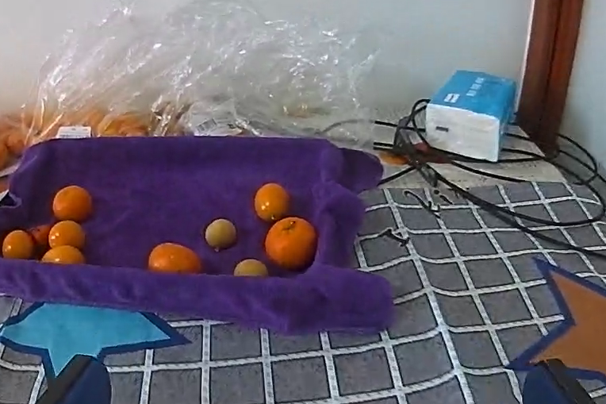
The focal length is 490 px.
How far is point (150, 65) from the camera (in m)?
0.556
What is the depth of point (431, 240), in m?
0.421
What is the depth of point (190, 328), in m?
0.349
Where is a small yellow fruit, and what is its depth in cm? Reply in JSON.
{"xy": [221, 233], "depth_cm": 40.5}
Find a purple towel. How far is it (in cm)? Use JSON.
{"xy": [155, 190], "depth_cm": 47.9}
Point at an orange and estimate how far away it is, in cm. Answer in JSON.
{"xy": [292, 240], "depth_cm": 37.7}
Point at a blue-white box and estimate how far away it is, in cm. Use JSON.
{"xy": [473, 108], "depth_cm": 51.6}
